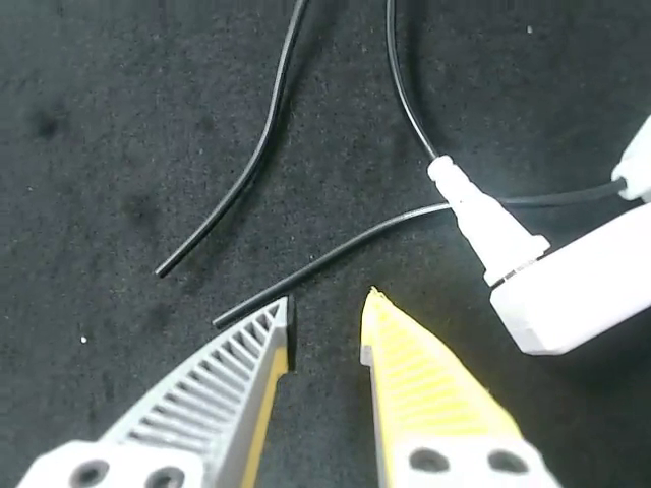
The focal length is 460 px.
Estimate the true distance between the plug at column 570, row 290 and the point at column 306, row 398. (Unit: m) Reply in plain English.

A string stretched from the plug at column 570, row 290 to the point at column 306, row 398 would measure 0.083 m.

Estimate the true distance between the point at column 208, row 187 and the point at column 622, row 47. (Unit: m) Reply in plain English.

A string stretched from the point at column 208, row 187 to the point at column 622, row 47 would measure 0.150 m.

Estimate the true distance between the point at column 591, row 346 and the point at column 533, row 185. (Unit: m) Reply in plain English.

A string stretched from the point at column 591, row 346 to the point at column 533, row 185 would measure 0.051 m.

